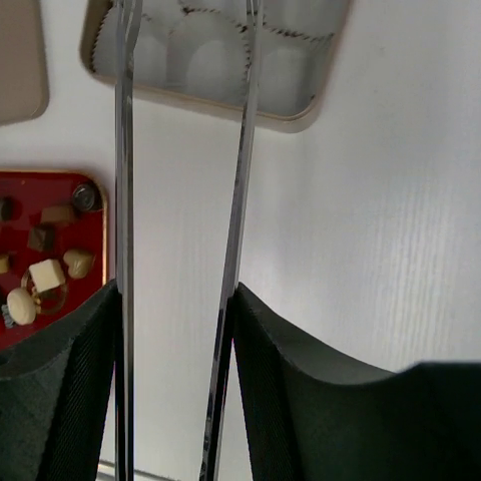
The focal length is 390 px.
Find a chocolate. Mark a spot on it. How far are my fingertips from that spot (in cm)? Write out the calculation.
Where the fingertips would meet: at (175, 287), depth ≈ 14.9 cm
Chocolate: at (46, 273), depth ≈ 37.6 cm
Ahead = object depth - fingertip depth = 37.6 - 14.9 = 22.7 cm
Right of the fingertips ≈ -12.8 cm
Down from the fingertips ≈ 1.4 cm
Total distance = √(ahead² + right² + down²) = √(22.7² + (-12.8)² + 1.4²) = 26.1 cm
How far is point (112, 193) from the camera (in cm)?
36.4
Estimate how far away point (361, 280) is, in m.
0.307
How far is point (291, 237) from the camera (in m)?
0.320
